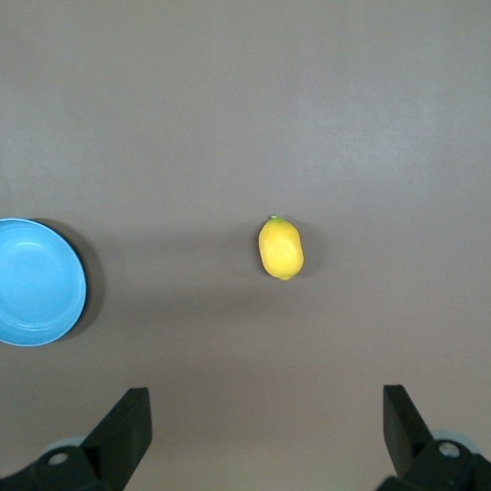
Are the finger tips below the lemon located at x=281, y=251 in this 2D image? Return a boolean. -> true
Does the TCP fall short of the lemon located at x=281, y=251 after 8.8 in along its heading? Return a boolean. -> true
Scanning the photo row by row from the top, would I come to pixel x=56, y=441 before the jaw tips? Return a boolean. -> false
